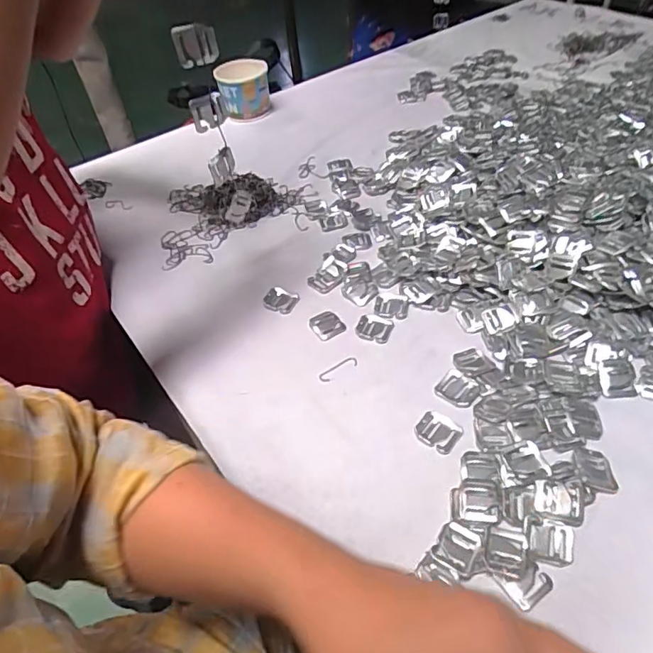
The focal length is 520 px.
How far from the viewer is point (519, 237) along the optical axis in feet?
1.837

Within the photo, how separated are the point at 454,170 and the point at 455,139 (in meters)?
0.067

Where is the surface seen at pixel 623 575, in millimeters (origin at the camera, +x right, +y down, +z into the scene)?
(206, 172, 364)

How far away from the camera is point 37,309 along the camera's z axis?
0.488 meters

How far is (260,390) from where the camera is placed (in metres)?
0.504

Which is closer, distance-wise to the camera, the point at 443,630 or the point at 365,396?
the point at 443,630

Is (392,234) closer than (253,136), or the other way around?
(392,234)

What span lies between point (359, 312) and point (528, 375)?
0.594ft

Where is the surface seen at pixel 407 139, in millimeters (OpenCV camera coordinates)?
(124, -286, 802)

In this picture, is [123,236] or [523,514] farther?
[123,236]

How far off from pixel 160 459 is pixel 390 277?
363mm

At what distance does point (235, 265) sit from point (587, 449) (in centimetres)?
42.9

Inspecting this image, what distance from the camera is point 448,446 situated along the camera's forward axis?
1.457 ft

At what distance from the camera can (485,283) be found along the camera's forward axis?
550mm

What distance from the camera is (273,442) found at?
0.468 metres

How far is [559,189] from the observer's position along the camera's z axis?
1.893 feet

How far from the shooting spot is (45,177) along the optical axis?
50.7 centimetres

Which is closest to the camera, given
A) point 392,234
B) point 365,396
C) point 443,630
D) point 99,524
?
point 443,630

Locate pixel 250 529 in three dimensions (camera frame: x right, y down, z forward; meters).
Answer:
(-0.037, 0.099, 0.256)

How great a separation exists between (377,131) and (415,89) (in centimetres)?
17.8

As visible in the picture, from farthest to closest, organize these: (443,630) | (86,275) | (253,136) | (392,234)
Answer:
(253,136) > (392,234) > (86,275) > (443,630)

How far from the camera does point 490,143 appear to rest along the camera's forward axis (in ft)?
2.290

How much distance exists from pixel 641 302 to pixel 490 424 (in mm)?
194
